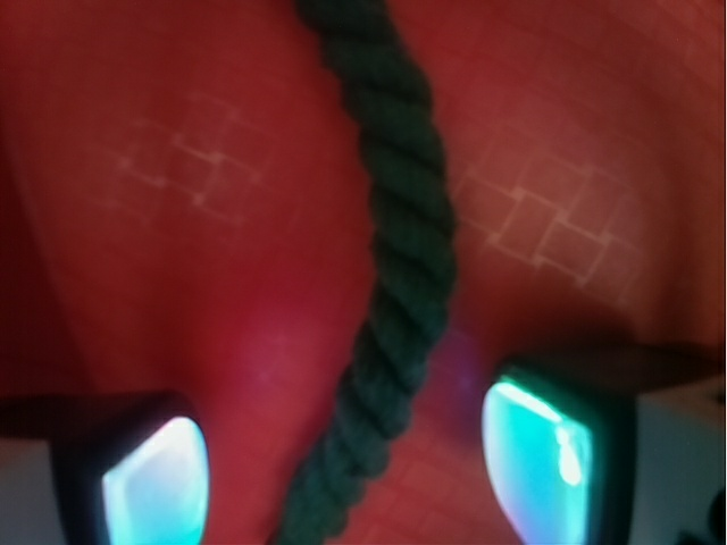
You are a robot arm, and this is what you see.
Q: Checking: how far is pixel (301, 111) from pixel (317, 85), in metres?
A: About 0.006 metres.
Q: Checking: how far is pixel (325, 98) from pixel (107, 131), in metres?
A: About 0.044 metres.
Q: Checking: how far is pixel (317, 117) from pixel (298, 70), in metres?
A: About 0.009 metres.
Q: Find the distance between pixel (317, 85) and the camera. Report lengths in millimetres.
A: About 70 millimetres.
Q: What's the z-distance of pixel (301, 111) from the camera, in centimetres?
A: It's about 7.1 centimetres away.
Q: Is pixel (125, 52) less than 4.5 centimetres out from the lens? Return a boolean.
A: False
